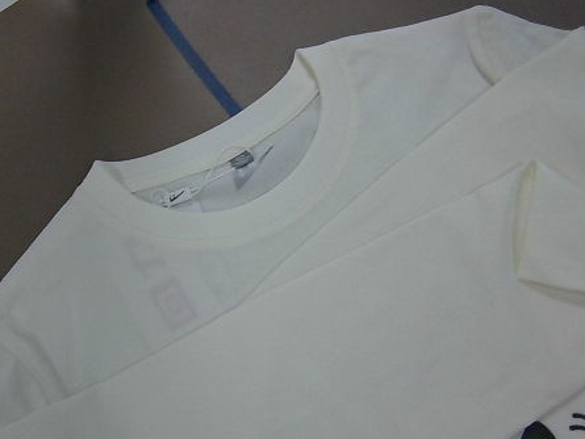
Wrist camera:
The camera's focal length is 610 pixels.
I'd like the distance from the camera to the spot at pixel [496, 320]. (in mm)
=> 363 mm
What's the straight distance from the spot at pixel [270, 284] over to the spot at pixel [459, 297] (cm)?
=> 11.2 cm
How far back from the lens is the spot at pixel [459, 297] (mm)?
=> 369 mm
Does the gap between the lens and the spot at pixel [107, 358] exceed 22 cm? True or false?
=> true
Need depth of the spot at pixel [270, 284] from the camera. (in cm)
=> 37.4 cm
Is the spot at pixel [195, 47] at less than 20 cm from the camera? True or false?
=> false
